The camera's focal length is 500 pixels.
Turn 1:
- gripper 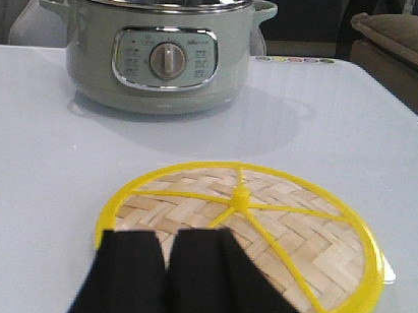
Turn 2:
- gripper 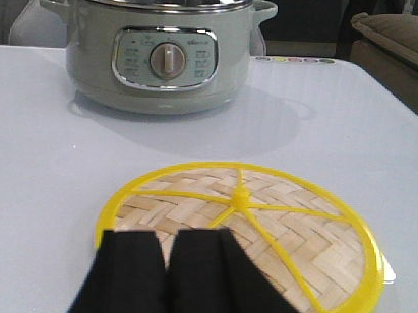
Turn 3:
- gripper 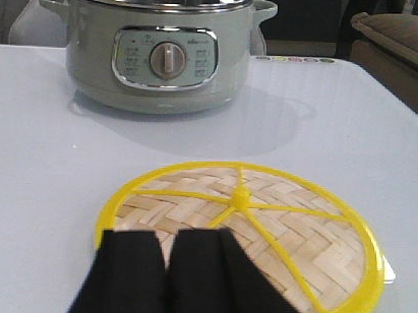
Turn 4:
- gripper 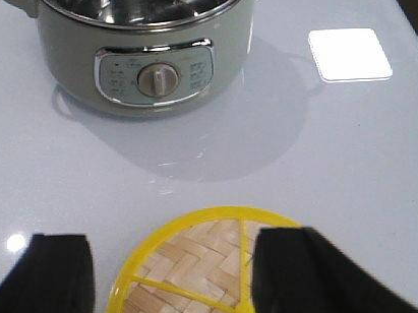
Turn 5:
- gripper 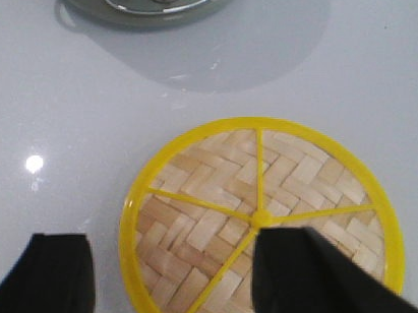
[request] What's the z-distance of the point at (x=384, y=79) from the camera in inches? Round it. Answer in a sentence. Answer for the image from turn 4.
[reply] That's 25 inches.
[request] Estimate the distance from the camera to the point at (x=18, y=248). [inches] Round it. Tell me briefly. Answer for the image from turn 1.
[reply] Maybe 15 inches.
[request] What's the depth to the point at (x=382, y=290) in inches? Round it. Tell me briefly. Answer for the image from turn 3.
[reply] About 14 inches.
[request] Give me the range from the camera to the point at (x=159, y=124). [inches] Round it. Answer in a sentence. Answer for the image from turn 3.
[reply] It's 24 inches away.
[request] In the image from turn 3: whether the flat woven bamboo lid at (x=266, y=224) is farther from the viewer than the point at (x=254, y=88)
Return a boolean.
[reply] False
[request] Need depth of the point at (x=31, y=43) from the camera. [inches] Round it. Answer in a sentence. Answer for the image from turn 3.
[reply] The depth is 35 inches.
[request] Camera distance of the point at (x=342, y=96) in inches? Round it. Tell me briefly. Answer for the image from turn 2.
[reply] Estimated at 30 inches.
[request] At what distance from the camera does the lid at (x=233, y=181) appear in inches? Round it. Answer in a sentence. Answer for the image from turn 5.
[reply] It's about 16 inches away.
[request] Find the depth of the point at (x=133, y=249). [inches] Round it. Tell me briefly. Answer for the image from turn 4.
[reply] 19 inches or so.
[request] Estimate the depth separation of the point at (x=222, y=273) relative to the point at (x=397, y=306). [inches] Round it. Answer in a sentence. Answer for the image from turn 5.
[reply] That's about 11 inches.
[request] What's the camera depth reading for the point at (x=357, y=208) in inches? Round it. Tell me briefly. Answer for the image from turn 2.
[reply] Somewhere near 19 inches.
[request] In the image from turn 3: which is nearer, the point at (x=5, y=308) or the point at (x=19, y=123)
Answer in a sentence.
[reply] The point at (x=5, y=308) is the nearer one.
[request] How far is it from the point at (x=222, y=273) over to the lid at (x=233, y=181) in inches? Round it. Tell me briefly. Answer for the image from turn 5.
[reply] Somewhere around 3 inches.
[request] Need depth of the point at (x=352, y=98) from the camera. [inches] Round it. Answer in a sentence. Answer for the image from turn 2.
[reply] I'd estimate 29 inches.
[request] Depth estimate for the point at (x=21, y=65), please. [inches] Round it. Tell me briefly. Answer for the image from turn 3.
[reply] Around 29 inches.
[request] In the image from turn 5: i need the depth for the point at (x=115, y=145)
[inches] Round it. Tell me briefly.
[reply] Approximately 18 inches.
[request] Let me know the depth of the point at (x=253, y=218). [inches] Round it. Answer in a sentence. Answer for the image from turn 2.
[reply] It's about 15 inches away.
